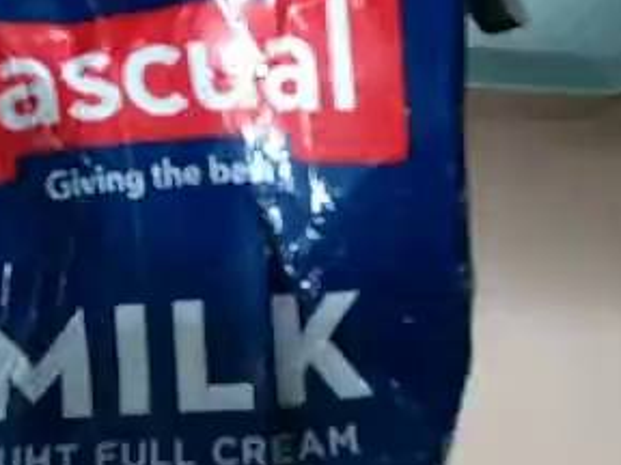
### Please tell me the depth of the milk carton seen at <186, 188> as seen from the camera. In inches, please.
Roughly 2.9 inches

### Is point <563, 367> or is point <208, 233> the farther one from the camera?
Point <563, 367>

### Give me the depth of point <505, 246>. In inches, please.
Roughly 13.9 inches

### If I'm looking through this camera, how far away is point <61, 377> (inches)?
Roughly 3.1 inches

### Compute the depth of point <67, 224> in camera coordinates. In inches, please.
Roughly 3.0 inches

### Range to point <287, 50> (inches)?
Roughly 2.8 inches

